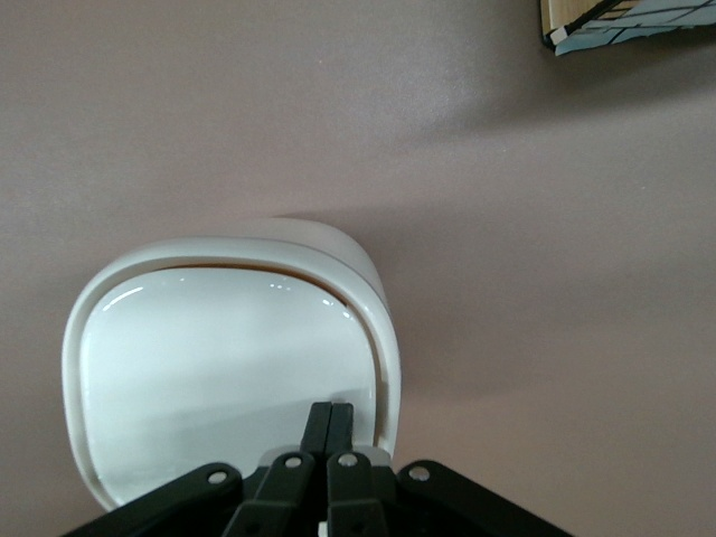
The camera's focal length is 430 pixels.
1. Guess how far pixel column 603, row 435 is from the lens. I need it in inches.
12.4 inches
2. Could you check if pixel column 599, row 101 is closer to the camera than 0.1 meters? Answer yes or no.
no
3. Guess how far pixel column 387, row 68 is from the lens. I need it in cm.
25.8 centimeters
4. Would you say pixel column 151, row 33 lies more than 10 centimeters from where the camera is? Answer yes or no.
yes
